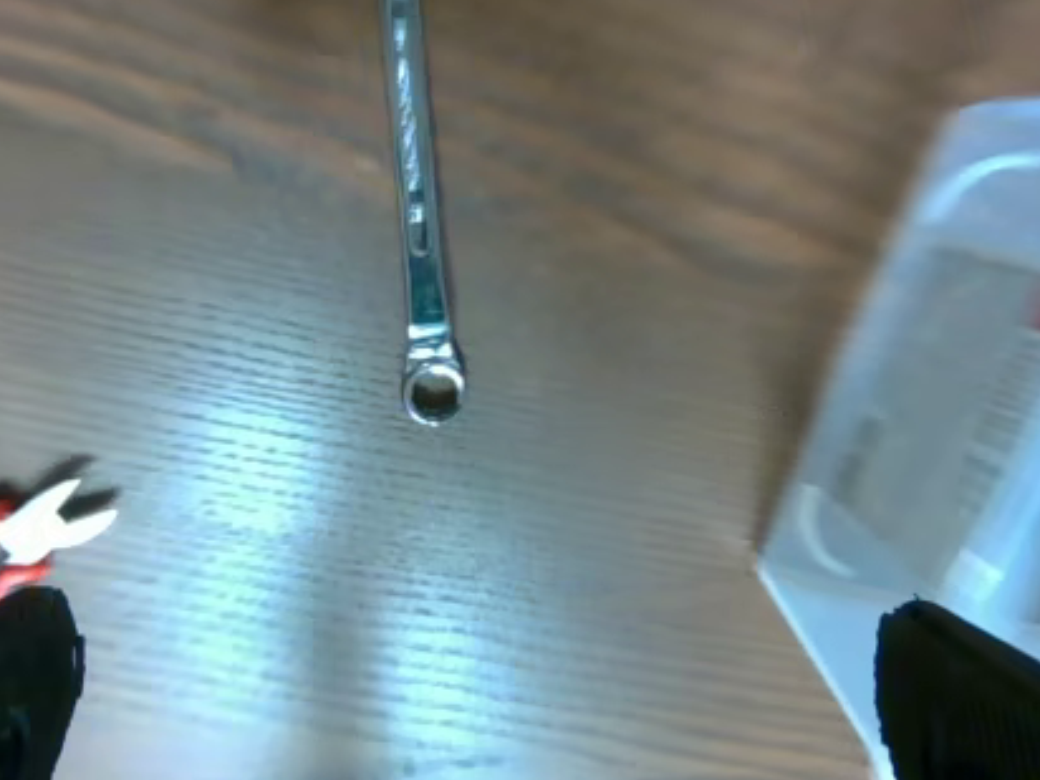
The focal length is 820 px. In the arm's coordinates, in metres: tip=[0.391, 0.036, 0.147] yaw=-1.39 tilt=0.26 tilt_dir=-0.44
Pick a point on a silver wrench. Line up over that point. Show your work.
Silver wrench: pixel (432, 374)
Where the gripper would land: (401, 344)
Error right in the picture ~ 0.009 m
Error up in the picture ~ -0.010 m
Picture right, in the arm's axes = (cos(yaw), sin(yaw)) = (cos(-1.39), sin(-1.39)) = (0.180, -0.984)
Picture up, in the arm's axes = (-sin(yaw), cos(yaw)) = (0.984, 0.180)
Move = error right * picture right + error up * picture up = 0.009 * (0.180, -0.984) + (-0.010) * (0.984, 0.180) = (-0.008, -0.011) m
Goal = tip + move = (0.391, 0.036) + (-0.008, -0.011) = (0.383, 0.025) m
Distance to move = sqrt((-0.008)**2 + (-0.011)**2) = 0.014 m
Lined up to begin with (within 0.02 m)? 0.014 < 0.02, so yes
